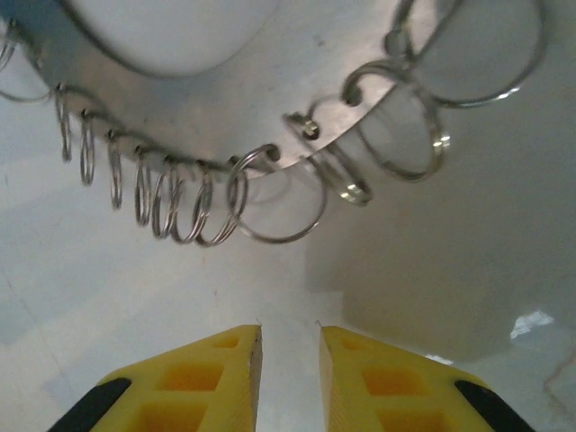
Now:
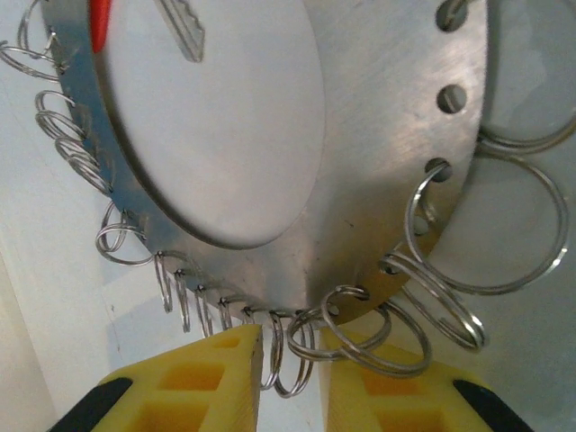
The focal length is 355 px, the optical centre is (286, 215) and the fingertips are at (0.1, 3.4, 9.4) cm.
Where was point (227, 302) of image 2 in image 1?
[145, 151]
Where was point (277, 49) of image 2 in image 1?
out of view
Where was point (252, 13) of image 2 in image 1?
out of view
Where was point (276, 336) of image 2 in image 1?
[205, 190]
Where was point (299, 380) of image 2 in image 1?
[220, 234]
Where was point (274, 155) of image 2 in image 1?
out of view
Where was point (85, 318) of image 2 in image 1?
out of view
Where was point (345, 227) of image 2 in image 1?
[313, 45]
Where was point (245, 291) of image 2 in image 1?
[170, 135]
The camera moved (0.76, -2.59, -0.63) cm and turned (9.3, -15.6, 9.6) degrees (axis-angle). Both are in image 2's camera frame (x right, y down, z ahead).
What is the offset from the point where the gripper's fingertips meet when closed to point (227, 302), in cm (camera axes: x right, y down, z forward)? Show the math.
Same point in image 1: (145, 151)
Lens distortion: small
With the camera's turn undone = (145, 151) rotated by (-9.3, 15.6, -9.6) degrees = (246, 226)
Disparity in y = 226 - 302 = -76 px
Pixels from centre = 226 - 215 = 11 px
Depth = (focal length · move down - pixels from centre · move ahead) / disparity = (355 · (-2.59) - 11 · (-0.63)) / (-76) = (-919.45 - (-6.93)) / (-76) = -912.52 / (-76) = 12.0 cm
Right of the camera = (x - centre x) · depth / focal length = (227 - 286) · 12.0 / 355 = -2.0 cm
Down from the camera = (y - centre y) · depth / focal length = (302 - 215) · 12.0 / 355 = 2.9 cm
Offset = (right, down, depth) - fingertips = (-2.0, 2.9, 12.0) - (0.1, 3.4, 9.4) = (-2.1, -0.5, 2.6) cm
Between the fingers? no
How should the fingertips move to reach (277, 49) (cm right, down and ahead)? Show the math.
Same point in image 1: out of view, so can't triangulate
Depth ≈ 7.7 cm
Right of the camera = (x - centre x) · depth / focal length = (277 - 286) · 7.7 / 355 = -0.2 cm
Down from the camera = (y - centre y) · depth / focal length = (49 - 215) · 7.7 / 355 = -3.6 cm
Offset = (right, down, depth) - fingertips = (-0.2, -3.6, 7.7) - (0.1, 3.4, 9.4) = (-0.3, -7.0, -1.7) cm
Between the fingers? no
